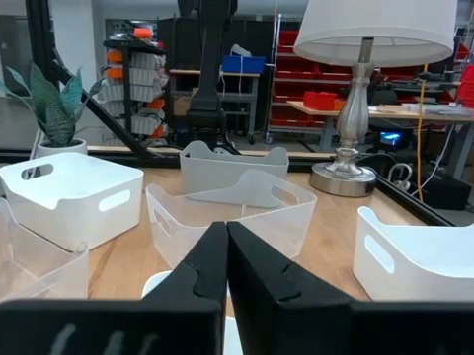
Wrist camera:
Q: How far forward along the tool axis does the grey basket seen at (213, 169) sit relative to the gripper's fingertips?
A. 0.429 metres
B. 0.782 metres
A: A. 0.429 metres
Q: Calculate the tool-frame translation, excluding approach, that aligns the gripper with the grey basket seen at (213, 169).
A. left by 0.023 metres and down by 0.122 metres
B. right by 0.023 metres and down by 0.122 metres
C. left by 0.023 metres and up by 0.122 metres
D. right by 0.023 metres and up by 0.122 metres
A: B. right by 0.023 metres and down by 0.122 metres
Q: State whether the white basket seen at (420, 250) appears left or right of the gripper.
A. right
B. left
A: A. right
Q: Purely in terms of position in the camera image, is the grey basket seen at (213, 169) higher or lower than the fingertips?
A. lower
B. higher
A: B. higher
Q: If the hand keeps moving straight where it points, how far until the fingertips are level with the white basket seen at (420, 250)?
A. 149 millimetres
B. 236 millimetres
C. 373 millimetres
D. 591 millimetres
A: B. 236 millimetres
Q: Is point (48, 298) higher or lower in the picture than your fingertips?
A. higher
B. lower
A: B. lower
